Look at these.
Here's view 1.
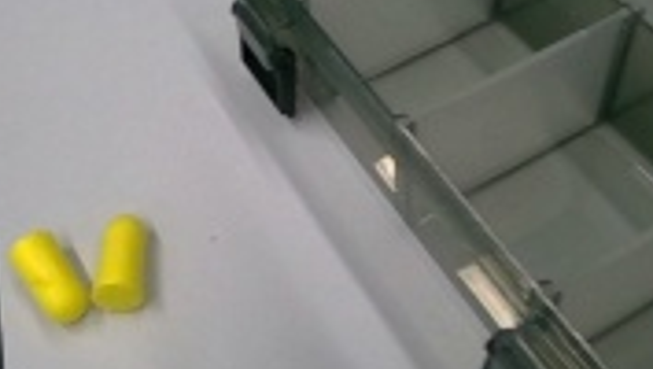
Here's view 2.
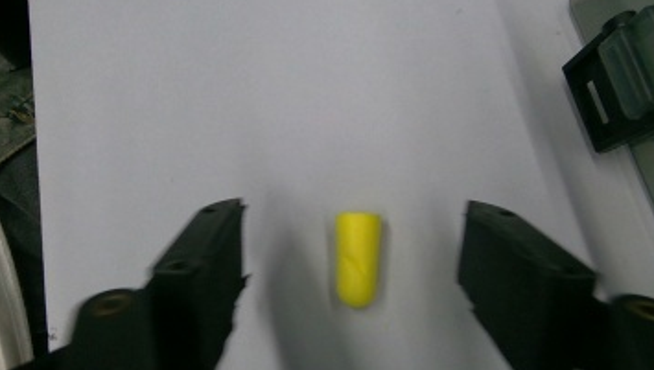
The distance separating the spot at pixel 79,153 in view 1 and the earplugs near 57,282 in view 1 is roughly 4.9 centimeters.
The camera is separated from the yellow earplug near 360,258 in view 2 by 10.7 centimeters.
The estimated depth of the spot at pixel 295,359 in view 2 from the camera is 11.0 centimeters.
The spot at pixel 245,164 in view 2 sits 12.5 centimeters from the camera.
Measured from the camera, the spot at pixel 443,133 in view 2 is 12.2 centimeters away.
